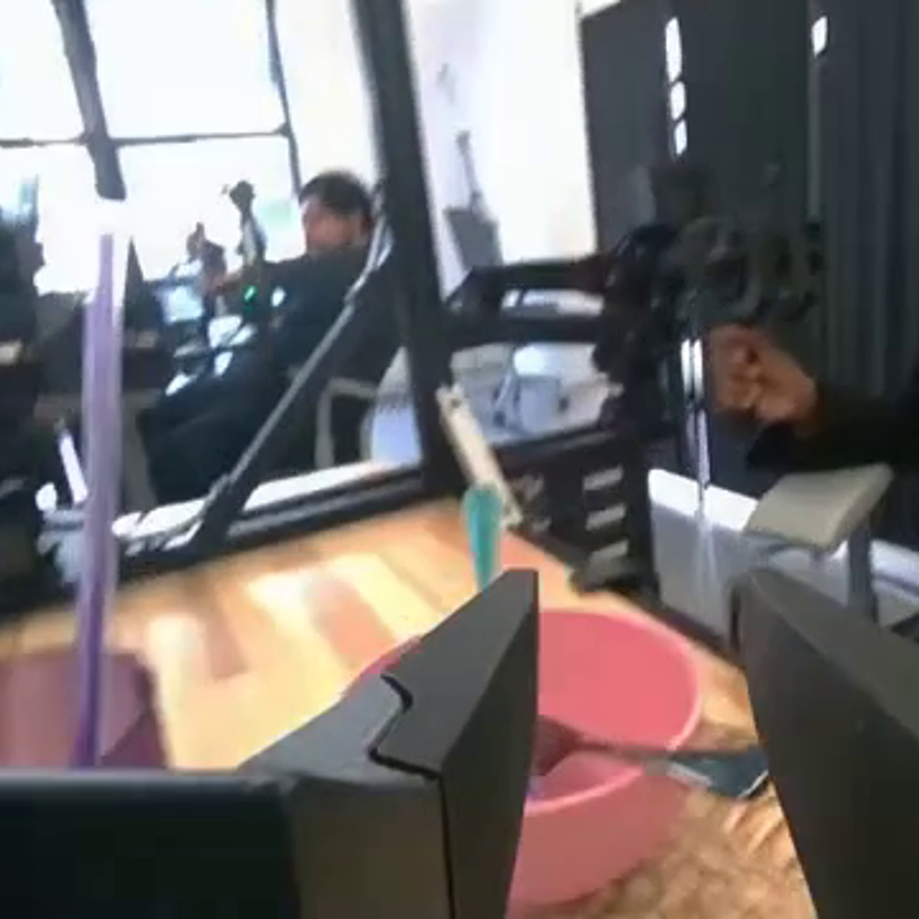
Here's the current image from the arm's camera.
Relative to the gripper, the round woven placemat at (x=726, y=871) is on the right.
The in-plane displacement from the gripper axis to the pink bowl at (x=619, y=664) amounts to 12mm right and 159mm down.
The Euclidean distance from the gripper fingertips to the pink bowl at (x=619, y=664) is 279mm.
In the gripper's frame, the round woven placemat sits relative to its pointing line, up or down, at 210mm down.
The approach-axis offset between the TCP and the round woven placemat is 159mm.
